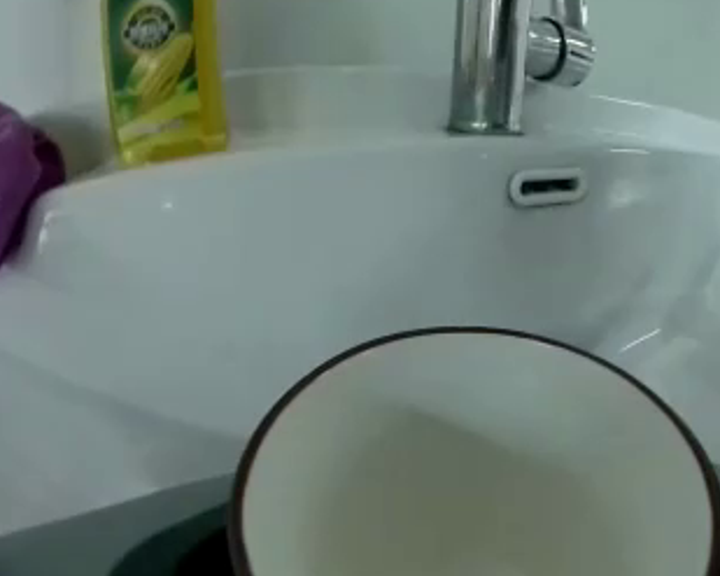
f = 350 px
Prompt: Distance of the point at (269, 395) from the lens?
Response: around 155mm

Prompt: Quick one: depth of the point at (616, 225)?
Response: around 174mm

Prompt: Please estimate how far the point at (616, 225) lies from the point at (700, 138).
Response: around 286mm

Prompt: I want to know how far the point at (497, 320) is from the camera.
Response: around 172mm

